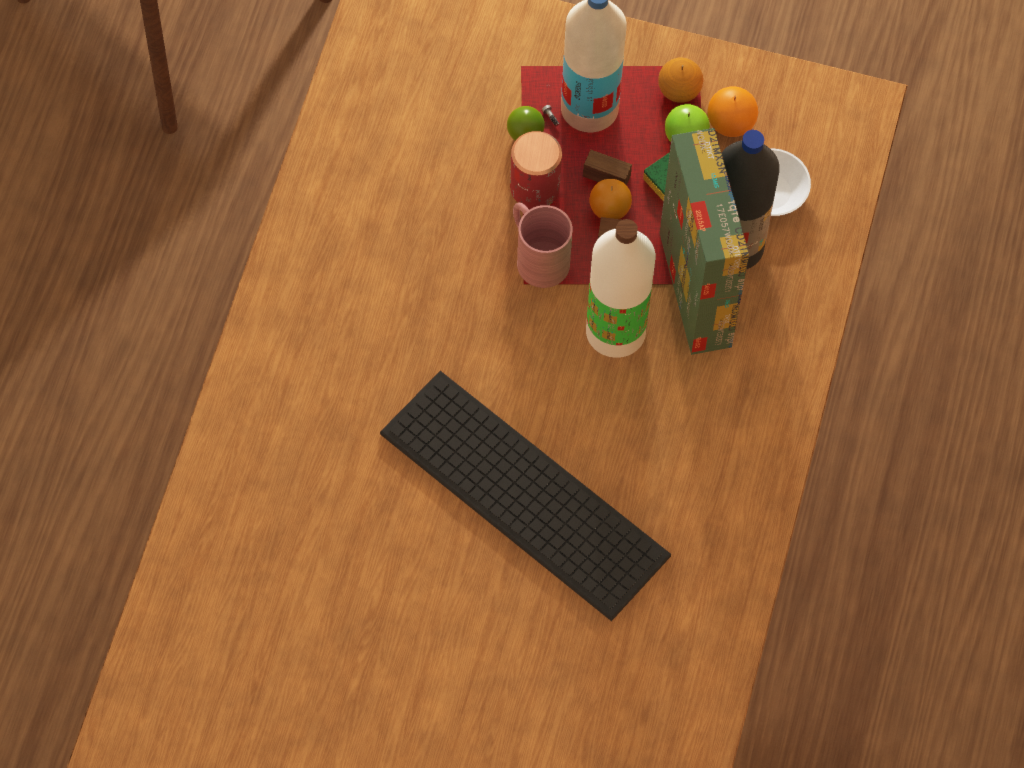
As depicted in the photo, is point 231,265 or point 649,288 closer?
point 649,288

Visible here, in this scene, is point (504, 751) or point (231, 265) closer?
point (504, 751)

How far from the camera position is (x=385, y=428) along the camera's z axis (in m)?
4.338

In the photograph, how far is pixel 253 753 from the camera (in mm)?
4140

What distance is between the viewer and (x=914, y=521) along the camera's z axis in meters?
4.989

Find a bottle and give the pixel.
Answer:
(620,290)

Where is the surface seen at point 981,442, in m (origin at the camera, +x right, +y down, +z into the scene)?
(0.783, 0.097, 5.053)

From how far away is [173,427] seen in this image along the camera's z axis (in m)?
5.040

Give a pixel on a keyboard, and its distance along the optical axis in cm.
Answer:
(526, 495), 429.3 cm

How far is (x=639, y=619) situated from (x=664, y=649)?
5.6cm

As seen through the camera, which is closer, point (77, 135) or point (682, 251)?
point (682, 251)

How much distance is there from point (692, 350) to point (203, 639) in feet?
2.693

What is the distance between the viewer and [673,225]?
435.9cm

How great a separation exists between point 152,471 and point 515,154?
96.3 centimetres

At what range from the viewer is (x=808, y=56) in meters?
5.373

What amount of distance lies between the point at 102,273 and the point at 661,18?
1096mm

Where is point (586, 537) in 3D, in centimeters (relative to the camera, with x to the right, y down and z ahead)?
(10.5, 21.6, 426.7)

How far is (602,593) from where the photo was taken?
166.58 inches

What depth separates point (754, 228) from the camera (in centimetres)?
435.8
